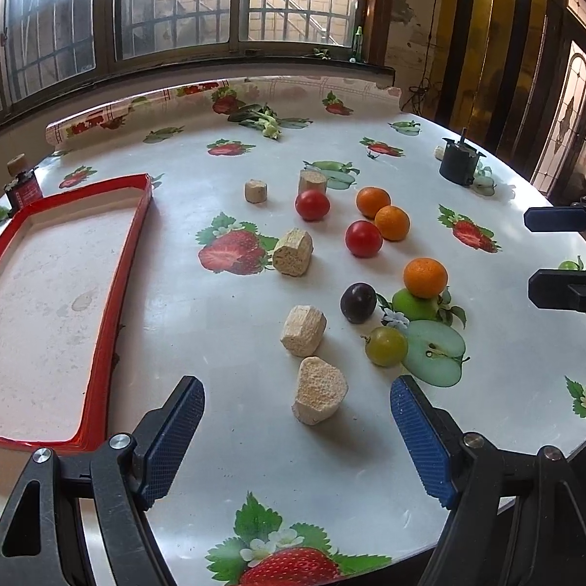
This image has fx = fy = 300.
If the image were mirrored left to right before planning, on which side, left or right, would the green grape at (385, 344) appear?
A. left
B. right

A. left

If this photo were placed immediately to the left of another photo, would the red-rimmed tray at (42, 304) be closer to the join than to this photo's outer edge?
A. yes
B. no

B. no

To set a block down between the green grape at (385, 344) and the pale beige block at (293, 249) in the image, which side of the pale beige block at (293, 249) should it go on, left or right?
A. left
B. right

B. right

